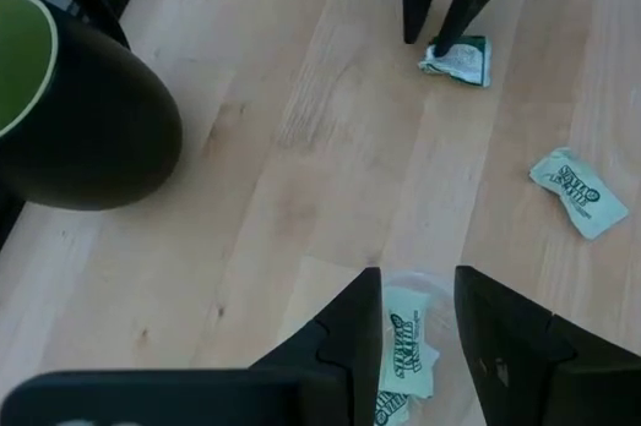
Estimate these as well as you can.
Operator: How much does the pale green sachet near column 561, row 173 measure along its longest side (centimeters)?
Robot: 5.6 centimeters
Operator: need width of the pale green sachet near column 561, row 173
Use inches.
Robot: 1.1 inches
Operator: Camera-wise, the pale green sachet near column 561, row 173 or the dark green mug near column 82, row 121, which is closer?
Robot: The dark green mug
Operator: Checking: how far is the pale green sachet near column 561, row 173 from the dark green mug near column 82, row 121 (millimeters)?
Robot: 261 millimeters
